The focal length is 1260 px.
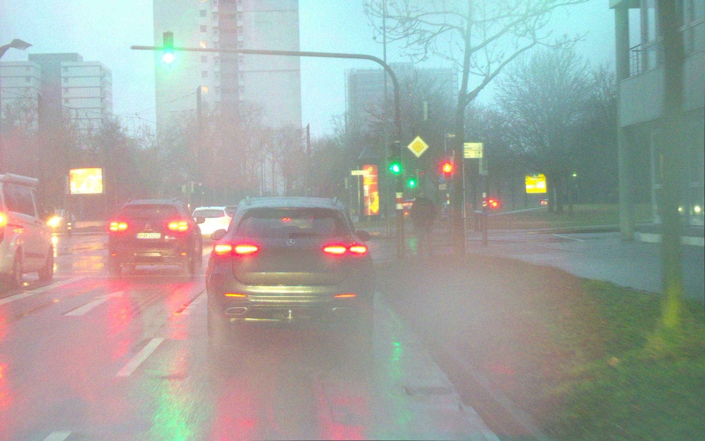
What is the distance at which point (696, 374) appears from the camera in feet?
28.5

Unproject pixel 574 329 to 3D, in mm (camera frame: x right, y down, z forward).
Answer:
(2145, 1079, 12049)

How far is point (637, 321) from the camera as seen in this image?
1221 cm

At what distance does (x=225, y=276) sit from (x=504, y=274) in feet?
27.2

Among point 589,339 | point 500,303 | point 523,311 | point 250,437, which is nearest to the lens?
point 589,339

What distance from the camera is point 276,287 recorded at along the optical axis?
13.0 meters

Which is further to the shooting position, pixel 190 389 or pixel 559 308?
pixel 559 308

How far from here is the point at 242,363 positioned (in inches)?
507

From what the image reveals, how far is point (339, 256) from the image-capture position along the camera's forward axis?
13.1 meters

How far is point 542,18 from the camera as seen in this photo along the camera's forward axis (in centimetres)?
2104

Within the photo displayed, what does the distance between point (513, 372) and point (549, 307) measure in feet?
14.1

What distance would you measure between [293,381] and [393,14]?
11633 millimetres

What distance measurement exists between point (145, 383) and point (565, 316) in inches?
186

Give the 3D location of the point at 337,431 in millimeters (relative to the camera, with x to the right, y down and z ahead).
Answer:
(-126, 2198, 12939)

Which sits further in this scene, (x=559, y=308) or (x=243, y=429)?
(x=559, y=308)

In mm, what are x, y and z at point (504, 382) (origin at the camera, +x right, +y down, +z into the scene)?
(1241, 1325, 10115)

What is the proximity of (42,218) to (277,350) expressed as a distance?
475 inches

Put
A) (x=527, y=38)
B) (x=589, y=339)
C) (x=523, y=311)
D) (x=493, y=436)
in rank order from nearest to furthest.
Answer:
(x=493, y=436) < (x=589, y=339) < (x=523, y=311) < (x=527, y=38)

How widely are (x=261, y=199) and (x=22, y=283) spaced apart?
10.4 metres

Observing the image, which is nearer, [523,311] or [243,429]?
[243,429]

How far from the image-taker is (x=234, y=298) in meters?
13.0

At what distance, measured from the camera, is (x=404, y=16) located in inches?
851

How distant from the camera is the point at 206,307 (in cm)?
1294
